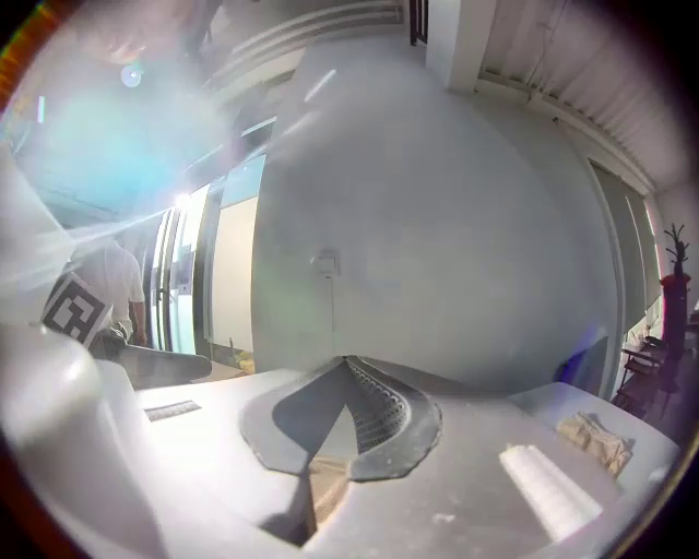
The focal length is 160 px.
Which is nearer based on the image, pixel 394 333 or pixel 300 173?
pixel 394 333

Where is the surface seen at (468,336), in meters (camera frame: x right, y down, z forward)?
(0.427, 0.217, 0.500)

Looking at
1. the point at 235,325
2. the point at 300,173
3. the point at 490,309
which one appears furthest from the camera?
the point at 235,325

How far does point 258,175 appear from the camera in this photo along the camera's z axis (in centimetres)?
113.9

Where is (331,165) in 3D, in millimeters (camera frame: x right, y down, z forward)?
(-83, -513, 671)

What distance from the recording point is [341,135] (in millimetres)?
679

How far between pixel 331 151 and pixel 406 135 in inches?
14.51

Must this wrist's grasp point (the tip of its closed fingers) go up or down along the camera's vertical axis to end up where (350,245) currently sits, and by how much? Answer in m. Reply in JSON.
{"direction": "up", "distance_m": 0.175}

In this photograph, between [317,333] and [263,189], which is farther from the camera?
[263,189]

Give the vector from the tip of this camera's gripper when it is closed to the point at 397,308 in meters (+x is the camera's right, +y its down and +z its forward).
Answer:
(0.175, 0.059, 0.459)

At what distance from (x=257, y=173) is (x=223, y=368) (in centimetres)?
142.8

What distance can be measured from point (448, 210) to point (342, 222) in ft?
1.38

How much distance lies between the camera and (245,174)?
1184 millimetres

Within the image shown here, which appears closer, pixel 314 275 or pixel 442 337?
pixel 442 337

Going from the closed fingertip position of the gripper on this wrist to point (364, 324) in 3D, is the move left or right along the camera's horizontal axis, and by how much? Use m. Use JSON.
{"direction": "right", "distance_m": 0.061}

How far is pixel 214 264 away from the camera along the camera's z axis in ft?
3.74

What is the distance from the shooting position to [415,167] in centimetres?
59.5

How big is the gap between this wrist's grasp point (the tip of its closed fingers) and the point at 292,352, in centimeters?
62.7

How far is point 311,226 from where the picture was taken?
26.01 inches

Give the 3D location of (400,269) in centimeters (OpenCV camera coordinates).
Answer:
(18.2, -2.8, 57.6)

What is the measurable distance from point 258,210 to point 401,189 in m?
0.67

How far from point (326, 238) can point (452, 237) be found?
488 millimetres

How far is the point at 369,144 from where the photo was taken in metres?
0.65

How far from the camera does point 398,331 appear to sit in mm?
556

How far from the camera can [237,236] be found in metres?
1.10

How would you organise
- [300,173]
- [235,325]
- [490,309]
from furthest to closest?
[235,325], [300,173], [490,309]

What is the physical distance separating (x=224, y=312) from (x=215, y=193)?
1.12 m
